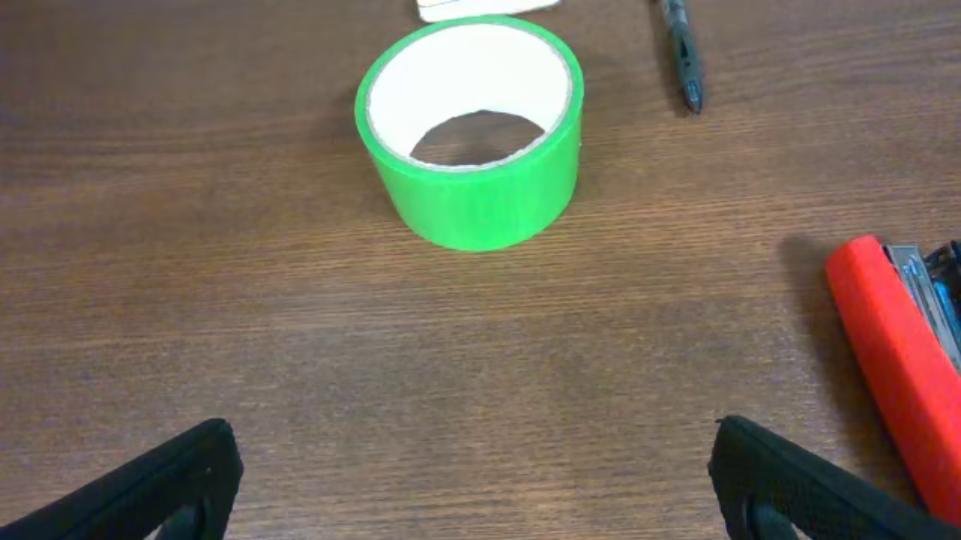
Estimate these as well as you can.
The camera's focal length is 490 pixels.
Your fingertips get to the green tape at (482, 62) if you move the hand zero inches right, two inches up and seven inches forward.
